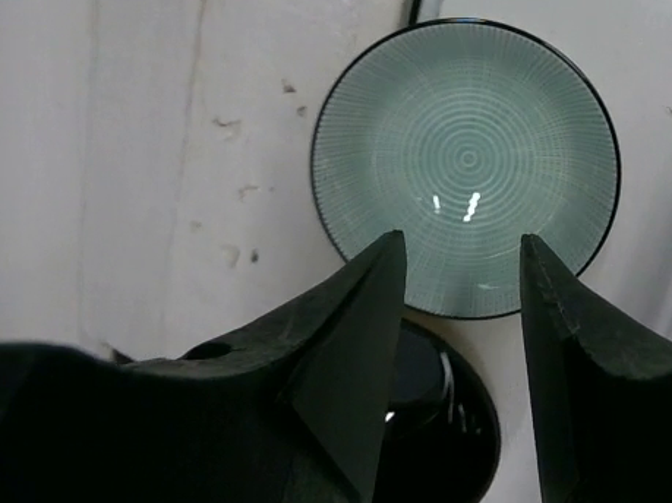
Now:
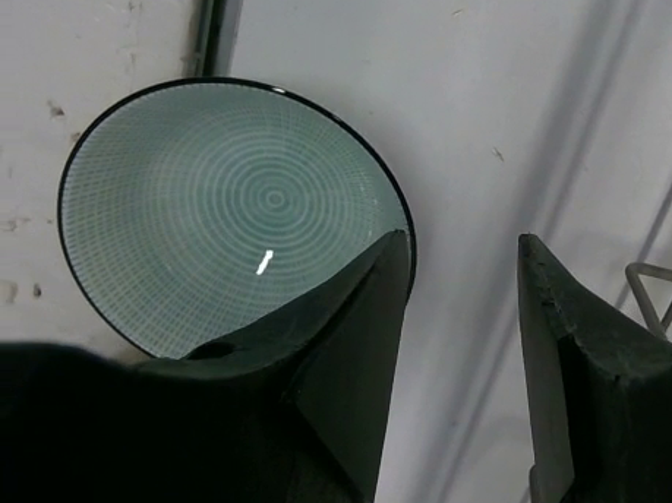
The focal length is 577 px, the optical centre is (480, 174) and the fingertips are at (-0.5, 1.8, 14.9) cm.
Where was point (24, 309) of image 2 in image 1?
[241, 274]
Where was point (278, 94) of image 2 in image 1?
[487, 25]
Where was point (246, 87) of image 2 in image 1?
[457, 24]
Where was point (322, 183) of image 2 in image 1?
[513, 141]
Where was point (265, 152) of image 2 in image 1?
[463, 114]
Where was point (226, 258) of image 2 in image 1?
[425, 213]
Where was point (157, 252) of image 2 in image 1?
[372, 202]
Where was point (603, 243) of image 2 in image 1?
out of view
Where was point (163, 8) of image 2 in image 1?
out of view
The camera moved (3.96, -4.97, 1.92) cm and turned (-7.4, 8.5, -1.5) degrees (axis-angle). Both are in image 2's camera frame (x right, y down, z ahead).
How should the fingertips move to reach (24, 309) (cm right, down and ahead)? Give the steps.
Same point in image 1: (241, 274)
Lens distortion: small
With the camera's turn undone = (241, 274) rotated by (7.4, -8.5, 1.5) degrees = (136, 195)
Parallax in y = 195 − 309 = -114 px
Pixels from centre = 195 − 174 = 21 px
Depth = (focal length × move down − pixels from centre × move ahead) ÷ parallax = (577 × (-4.97) − 21 × 1.92) ÷ (-114) = (-2867.69 − 40.32) ÷ (-114) = -2908.01 ÷ (-114) = 25.5 cm
Right of the camera ≈ -20.5 cm
Down from the camera ≈ 6.1 cm
From the fingertips = (right, down, depth) − fingertips = (-20.5, 6.1, 25.5) − (-0.5, 1.8, 14.9) = (-20.0, 4.3, 10.6) cm
Is that point where the fingertips would close? no
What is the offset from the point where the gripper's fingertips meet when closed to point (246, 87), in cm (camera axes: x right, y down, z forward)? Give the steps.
Same point in image 1: (457, 24)
Lens distortion: small
With the camera's turn undone = (457, 24) rotated by (7.4, -8.5, 1.5) degrees = (372, -64)
Parallax in y = -64 − 87 = -151 px
Pixels from centre = -64 − 174 = -238 px
Depth = (focal length × move down − pixels from centre × move ahead) ÷ parallax = (577 × (-4.97) − (-238) × 1.92) ÷ (-151) = (-2867.69 − (-456.96)) ÷ (-151) = -2410.73 ÷ (-151) = 16.0 cm
Right of the camera = (x − centre x) × depth ÷ focal length = (246 − 480) × 16.0 ÷ 577 = -6.5 cm
Down from the camera = (y − centre y) × depth ÷ focal length = (87 − 174) × 16.0 ÷ 577 = -2.4 cm
From the fingertips = (right, down, depth) − fingertips = (-6.5, -2.4, 16.0) − (-0.5, 1.8, 14.9) = (-6.0, -4.2, 1.1) cm
Is that point where the fingertips would close? no
